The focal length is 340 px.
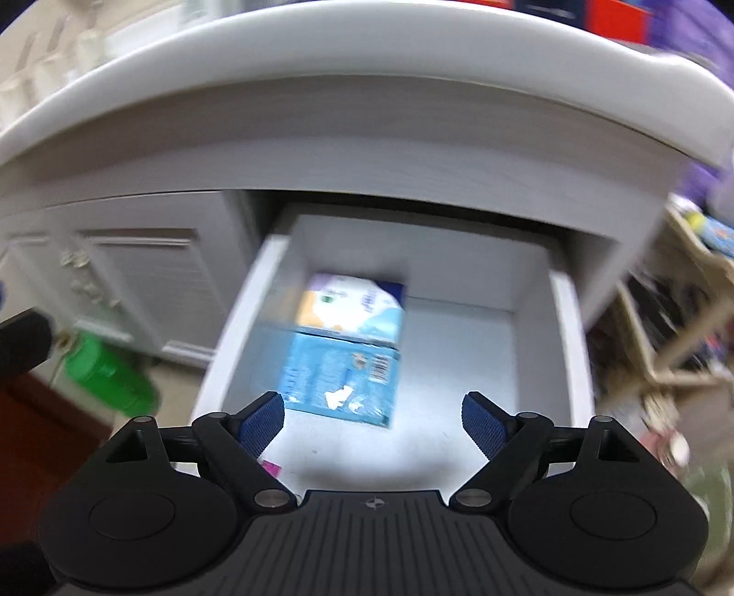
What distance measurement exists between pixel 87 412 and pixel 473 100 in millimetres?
1005

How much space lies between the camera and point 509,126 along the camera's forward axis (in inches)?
6.10

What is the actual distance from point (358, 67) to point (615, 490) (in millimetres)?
181

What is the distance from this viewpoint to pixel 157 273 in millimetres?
334

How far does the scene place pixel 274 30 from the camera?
0.115 meters

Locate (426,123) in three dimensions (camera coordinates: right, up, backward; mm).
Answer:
(29, 105, -164)

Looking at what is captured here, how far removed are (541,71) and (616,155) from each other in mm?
77

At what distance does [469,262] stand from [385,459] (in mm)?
196

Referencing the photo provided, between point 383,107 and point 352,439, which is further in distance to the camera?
point 352,439

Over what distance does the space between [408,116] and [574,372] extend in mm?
200

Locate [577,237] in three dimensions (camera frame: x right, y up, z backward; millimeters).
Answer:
(186, 72, -268)

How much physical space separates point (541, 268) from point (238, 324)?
0.265 metres

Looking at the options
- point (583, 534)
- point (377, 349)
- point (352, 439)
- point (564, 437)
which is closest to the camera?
point (583, 534)

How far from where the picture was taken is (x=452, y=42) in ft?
0.370

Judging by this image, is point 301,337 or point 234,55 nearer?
point 234,55

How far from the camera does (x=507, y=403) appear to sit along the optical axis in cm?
30.4

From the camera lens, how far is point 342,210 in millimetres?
300

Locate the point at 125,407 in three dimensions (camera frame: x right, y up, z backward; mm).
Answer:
(-622, -229, -665)

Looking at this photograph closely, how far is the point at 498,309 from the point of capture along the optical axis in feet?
1.194

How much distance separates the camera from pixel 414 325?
1.158 feet

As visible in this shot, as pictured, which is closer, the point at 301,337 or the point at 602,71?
the point at 602,71

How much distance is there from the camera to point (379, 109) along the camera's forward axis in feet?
0.528

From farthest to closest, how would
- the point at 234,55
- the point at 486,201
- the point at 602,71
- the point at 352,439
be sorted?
1. the point at 352,439
2. the point at 486,201
3. the point at 234,55
4. the point at 602,71
